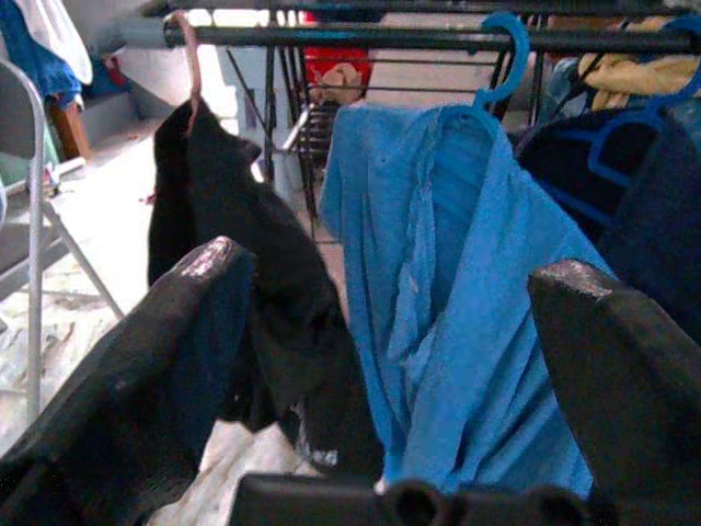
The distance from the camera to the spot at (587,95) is 82.7 cm.
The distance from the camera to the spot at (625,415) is 7.1 cm.
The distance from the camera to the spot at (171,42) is 35.2 cm.
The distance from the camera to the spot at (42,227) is 83.5 cm.
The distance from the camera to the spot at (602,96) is 77.3 cm.
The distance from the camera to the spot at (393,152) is 41.5 cm.
